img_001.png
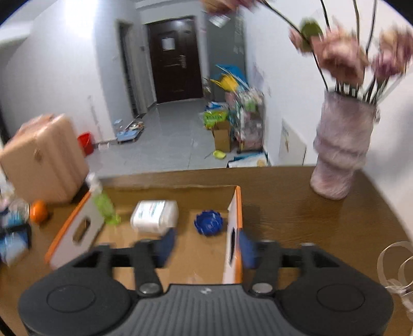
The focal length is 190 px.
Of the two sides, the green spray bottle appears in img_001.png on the left.
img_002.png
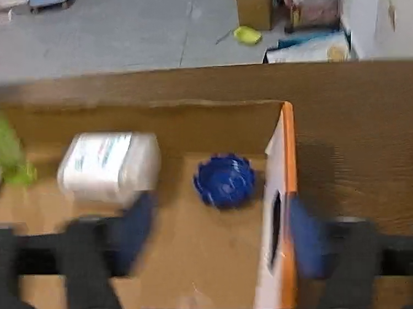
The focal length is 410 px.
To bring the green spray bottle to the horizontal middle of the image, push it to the right.
